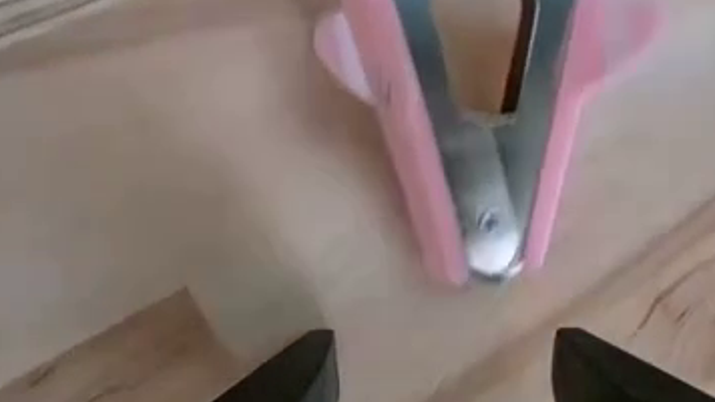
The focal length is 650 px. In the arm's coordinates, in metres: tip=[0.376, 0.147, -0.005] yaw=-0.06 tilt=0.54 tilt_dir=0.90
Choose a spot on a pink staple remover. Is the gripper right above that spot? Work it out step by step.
Pink staple remover: pixel (481, 163)
Spot straight below the gripper: (445, 350)
Error right in the image ≈ -0.001 m
Error up in the image ≈ 0.030 m
Image right, in the arm's axes = (cos(yaw), sin(yaw)) = (cos(-0.06), sin(-0.06)) = (0.998, -0.060)
Image up, in the arm's axes = (-sin(yaw), cos(yaw)) = (0.060, 0.998)
Move = error right · image right + error up · image up = -0.001 · (0.998, -0.060) + 0.030 · (0.060, 0.998) = (0.001, 0.030) m
New position = tip + move = (0.376, 0.147) + (0.001, 0.030) = (0.377, 0.177) m
Length of the move = √(0.001² + 0.030²) = 0.030 m
Lined up (within 0.02 m)? 0.030 ≥ 0.02, so no
